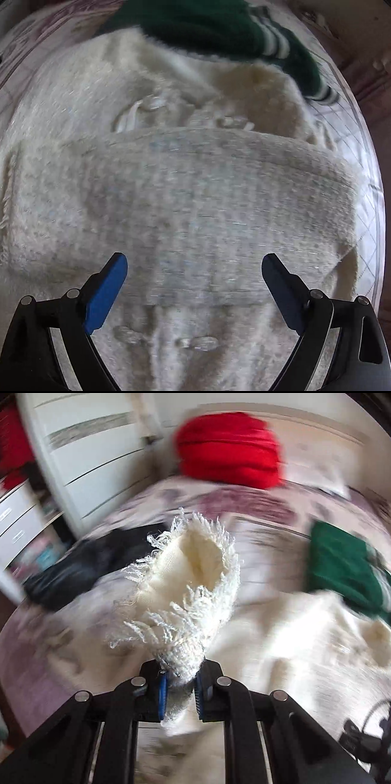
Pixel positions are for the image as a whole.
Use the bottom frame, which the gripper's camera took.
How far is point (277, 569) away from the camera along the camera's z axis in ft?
1.445

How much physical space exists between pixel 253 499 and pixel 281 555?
0.396 meters

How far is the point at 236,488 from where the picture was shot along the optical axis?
0.834 metres

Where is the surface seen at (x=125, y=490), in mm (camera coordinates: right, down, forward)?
(-584, -856, 1361)

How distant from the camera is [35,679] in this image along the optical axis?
0.283 meters

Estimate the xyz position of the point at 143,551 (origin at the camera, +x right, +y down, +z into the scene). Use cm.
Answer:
(-14.2, -10.6, 49.7)

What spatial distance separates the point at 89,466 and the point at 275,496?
123.1 centimetres

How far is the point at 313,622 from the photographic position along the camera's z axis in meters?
0.305

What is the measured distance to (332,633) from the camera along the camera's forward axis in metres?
0.290

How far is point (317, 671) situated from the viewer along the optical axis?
258 millimetres

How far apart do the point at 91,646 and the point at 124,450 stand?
1561 mm

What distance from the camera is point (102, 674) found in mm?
307

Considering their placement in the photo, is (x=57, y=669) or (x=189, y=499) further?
(x=189, y=499)

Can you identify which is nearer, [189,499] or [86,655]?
[86,655]

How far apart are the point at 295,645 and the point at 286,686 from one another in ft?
0.257

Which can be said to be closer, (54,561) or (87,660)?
(87,660)

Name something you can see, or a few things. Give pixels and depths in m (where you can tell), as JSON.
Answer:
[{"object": "green garment", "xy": [346, 570]}, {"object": "black garment", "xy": [87, 570], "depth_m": 0.428}, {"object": "cardigan", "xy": [292, 639], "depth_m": 0.296}, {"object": "lilac bedspread", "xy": [27, 654], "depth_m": 0.327}]

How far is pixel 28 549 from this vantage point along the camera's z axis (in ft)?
2.875
